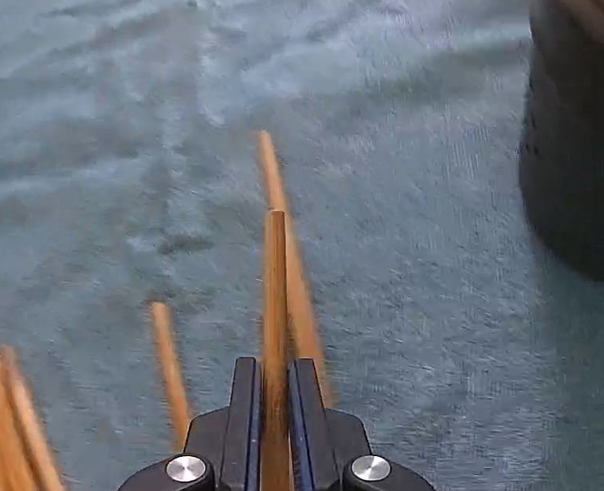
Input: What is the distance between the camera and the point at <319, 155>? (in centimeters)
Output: Approximately 17.7 cm.
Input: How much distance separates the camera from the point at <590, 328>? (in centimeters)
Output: Approximately 12.8 cm.
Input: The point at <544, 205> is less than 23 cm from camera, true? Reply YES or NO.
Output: YES.
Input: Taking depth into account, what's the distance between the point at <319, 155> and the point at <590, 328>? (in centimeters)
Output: Approximately 11.1 cm.
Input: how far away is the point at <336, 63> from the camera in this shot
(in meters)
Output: Approximately 0.190 m.
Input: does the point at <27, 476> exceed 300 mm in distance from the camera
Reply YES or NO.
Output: NO.
